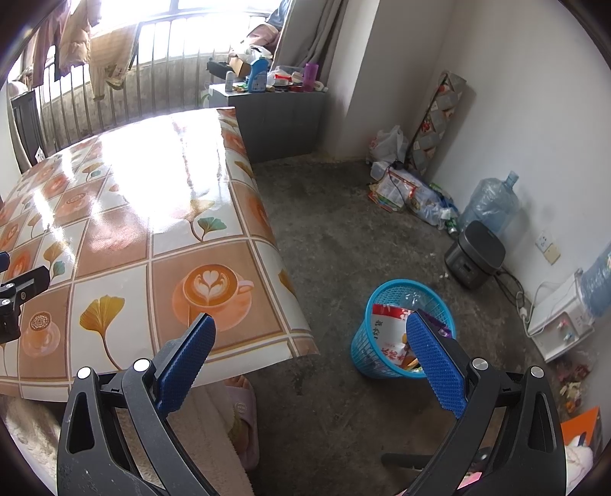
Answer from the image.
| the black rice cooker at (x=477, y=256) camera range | 29.9 inches. |
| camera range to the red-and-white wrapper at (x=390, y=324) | 21.7 inches. |
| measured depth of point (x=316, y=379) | 21.9 inches. |
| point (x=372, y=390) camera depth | 21.8 inches. |
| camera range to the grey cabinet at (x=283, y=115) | 41.2 inches. |
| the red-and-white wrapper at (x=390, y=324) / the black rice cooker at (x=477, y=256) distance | 20.9 inches. |
